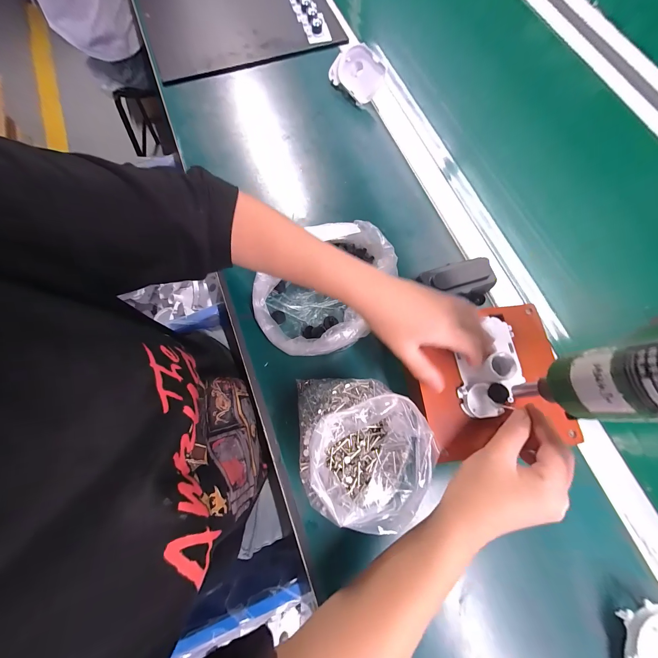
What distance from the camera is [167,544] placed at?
0.18 m

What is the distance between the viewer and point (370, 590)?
0.782 ft

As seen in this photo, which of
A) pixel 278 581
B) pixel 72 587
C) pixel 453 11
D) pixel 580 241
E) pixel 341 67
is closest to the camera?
pixel 72 587

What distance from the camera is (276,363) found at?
36.5cm

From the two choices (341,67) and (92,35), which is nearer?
(341,67)

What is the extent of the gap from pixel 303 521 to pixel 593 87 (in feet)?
5.80

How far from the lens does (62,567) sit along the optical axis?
14.4cm

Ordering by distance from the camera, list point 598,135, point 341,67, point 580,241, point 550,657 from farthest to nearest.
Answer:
point 580,241
point 598,135
point 341,67
point 550,657

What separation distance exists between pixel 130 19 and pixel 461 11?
0.98 meters

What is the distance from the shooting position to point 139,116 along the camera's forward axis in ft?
3.69

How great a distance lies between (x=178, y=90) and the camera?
0.51m

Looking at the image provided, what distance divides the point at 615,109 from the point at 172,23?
5.472 feet

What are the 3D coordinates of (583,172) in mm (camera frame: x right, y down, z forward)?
(1281, -787, 1399)

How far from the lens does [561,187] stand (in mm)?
1479

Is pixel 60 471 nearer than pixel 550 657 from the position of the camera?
Yes

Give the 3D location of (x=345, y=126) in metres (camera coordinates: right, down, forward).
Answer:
(0.029, -0.355, 0.488)

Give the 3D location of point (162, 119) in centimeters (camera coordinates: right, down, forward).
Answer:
(-66.6, -83.8, 111.2)

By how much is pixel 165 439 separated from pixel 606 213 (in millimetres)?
2132

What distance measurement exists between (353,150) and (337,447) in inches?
18.36

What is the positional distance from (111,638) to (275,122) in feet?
2.08

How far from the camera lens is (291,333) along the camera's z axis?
374mm

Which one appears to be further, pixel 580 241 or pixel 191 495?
pixel 580 241

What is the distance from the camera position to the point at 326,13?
1.737 feet
